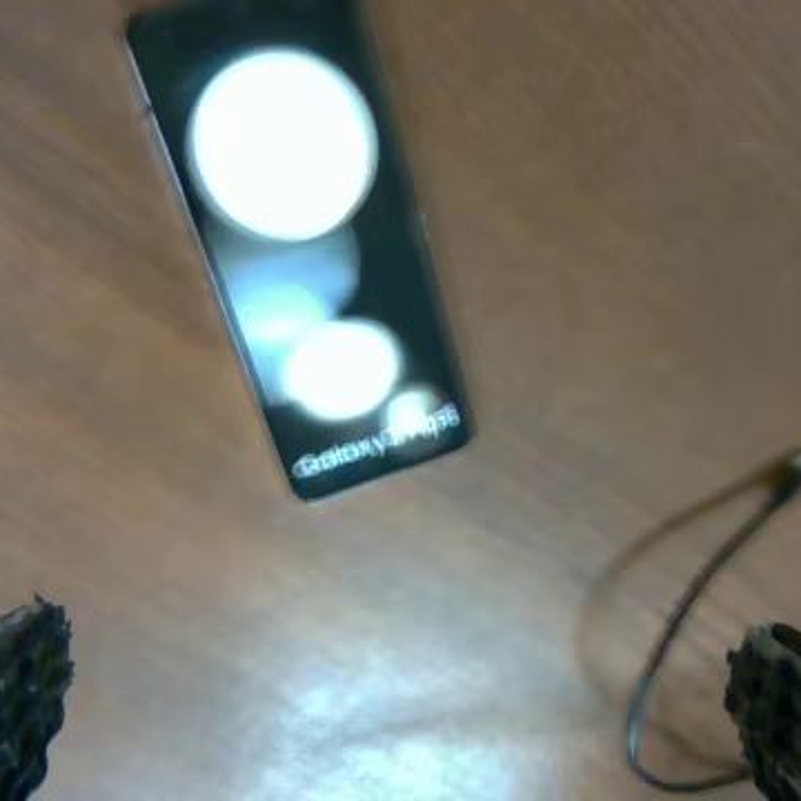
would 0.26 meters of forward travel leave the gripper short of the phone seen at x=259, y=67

no

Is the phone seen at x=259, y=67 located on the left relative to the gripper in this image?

yes

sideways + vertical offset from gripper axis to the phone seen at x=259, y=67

left: 0.046 meters, up: 0.067 meters

